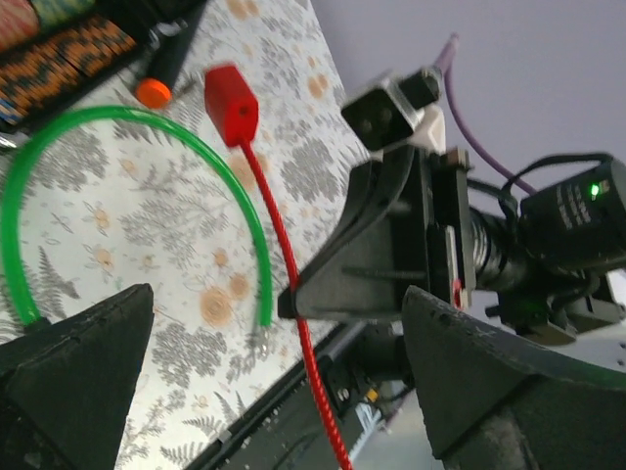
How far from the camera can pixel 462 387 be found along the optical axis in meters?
0.101

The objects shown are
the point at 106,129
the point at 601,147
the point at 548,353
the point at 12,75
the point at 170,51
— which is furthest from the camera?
the point at 601,147

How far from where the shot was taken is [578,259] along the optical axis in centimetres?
26.4

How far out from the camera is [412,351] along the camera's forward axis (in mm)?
138

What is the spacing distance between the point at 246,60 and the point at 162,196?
0.276m

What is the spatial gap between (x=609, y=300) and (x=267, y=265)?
0.320 meters

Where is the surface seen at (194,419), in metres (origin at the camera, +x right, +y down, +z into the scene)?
(-0.109, 0.168, 0.372)

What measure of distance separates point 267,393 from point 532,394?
41.6 cm

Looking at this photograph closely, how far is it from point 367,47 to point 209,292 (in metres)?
0.594

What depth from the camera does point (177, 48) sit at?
16.96 inches

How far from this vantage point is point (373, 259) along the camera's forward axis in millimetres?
230

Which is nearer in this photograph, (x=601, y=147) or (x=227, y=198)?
(x=227, y=198)

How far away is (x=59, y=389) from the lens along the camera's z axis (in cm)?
8.2

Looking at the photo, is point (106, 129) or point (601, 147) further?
point (601, 147)

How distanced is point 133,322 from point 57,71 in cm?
28.2

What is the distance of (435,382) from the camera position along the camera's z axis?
118 millimetres

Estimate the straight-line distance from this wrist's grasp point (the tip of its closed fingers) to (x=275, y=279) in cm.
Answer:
36.7

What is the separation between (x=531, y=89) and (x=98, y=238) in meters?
0.677

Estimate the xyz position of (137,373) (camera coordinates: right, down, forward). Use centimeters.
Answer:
(-5.6, 4.4, 13.0)

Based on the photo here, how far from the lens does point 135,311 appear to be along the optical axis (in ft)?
0.415

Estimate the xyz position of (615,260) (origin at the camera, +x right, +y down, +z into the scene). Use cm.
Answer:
(17.7, 1.5, 25.9)

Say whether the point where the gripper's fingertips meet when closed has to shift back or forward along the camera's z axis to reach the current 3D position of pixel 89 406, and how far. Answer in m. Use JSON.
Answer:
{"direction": "back", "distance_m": 0.052}

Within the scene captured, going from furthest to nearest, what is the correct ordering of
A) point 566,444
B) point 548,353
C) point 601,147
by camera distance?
point 601,147, point 548,353, point 566,444

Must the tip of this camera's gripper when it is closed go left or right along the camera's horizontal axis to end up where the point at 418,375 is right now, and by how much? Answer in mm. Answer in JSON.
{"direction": "right", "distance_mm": 46}

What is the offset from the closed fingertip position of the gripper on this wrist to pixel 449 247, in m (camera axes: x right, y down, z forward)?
(0.087, -0.014, 0.084)

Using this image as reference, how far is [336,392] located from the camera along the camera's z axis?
0.533 meters
